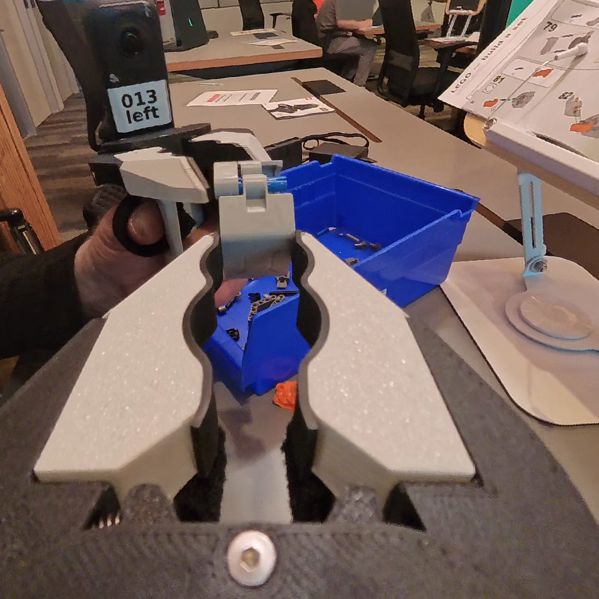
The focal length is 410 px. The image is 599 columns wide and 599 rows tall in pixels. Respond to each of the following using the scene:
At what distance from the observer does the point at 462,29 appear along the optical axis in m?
2.79

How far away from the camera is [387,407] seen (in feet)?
0.25

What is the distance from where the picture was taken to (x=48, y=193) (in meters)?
2.58

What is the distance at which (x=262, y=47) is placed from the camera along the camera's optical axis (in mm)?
1868

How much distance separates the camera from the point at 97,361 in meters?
0.08

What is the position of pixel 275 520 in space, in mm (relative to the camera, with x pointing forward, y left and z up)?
(291, 19, -150)

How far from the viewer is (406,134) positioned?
0.97 metres

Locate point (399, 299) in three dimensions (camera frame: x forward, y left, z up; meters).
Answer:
(0.440, -0.100, 0.002)

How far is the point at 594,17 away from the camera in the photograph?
1.254ft

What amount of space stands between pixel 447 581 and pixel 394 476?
1.6 centimetres

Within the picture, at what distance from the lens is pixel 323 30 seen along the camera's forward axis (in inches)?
144.59

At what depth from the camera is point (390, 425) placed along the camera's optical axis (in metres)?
0.07

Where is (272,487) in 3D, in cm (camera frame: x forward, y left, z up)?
(30.7, 2.3, -13.5)

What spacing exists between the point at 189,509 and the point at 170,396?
246mm
